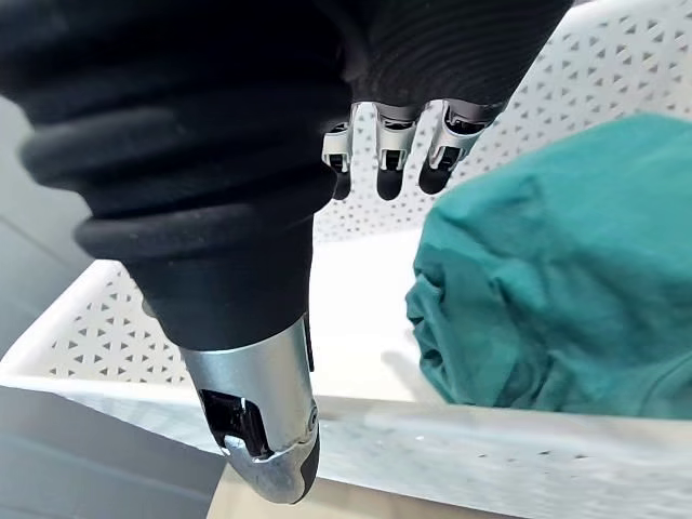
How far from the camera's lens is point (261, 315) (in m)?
0.061

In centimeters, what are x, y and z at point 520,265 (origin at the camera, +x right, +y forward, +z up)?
(10.9, 19.3, 0.4)

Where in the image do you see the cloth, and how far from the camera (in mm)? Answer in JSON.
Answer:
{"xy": [540, 292], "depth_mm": 184}

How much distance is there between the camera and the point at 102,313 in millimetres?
218

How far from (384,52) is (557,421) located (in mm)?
88

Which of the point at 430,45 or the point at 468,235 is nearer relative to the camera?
the point at 430,45

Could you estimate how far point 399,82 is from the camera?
3.02 inches

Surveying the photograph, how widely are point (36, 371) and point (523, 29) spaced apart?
0.855 feet

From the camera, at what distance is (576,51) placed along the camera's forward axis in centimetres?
20.2

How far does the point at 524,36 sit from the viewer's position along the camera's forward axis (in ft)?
0.213

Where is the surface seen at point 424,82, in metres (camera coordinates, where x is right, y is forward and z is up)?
(0.021, 0.078, 0.045)

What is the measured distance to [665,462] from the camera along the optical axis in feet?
0.231

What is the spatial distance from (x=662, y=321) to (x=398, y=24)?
0.181 meters

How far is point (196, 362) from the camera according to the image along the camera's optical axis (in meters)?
0.064

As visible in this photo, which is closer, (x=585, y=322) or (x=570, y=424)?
(x=570, y=424)

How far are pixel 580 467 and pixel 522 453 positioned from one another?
15mm

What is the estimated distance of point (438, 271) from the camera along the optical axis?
0.214 meters
